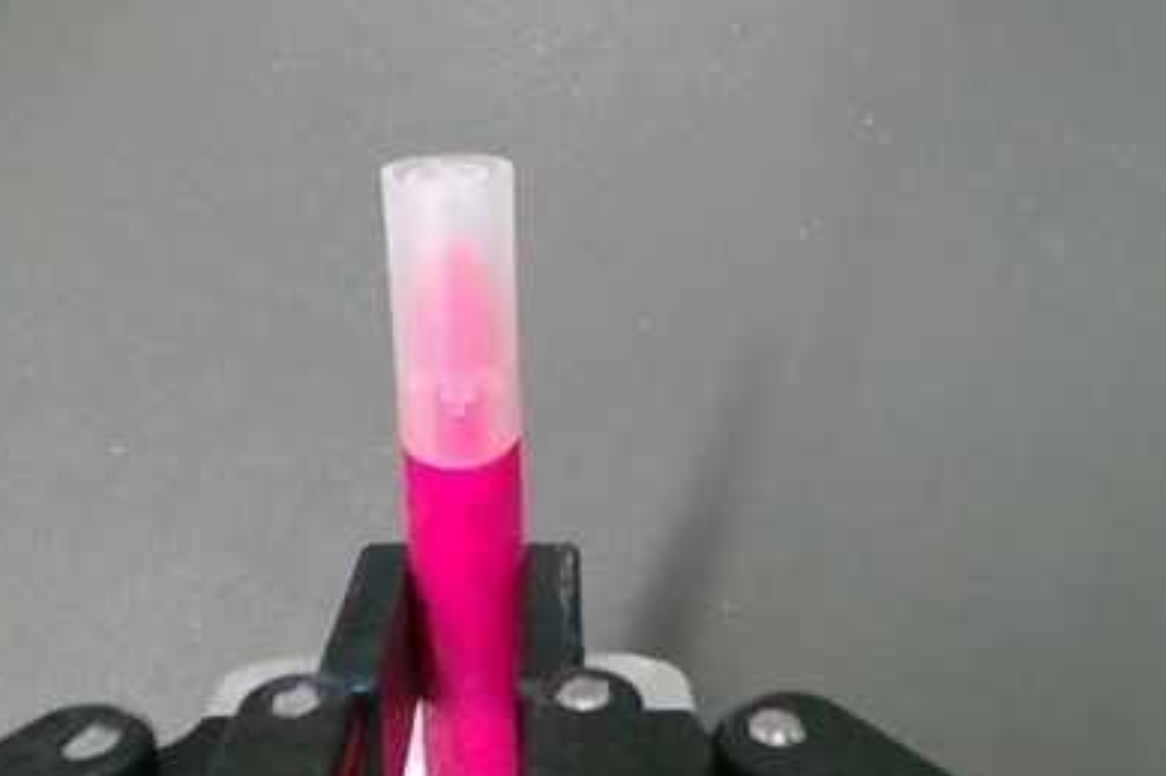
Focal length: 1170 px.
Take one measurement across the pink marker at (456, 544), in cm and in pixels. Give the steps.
Physical size ≈ 1.5 cm
Opposite edges: (409, 547), (523, 542)
Size in the image = √((523 - 409)² + (547 - 542)²) = 114 px
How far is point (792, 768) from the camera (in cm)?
10.5
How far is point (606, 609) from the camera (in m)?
0.313
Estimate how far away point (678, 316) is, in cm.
35.3
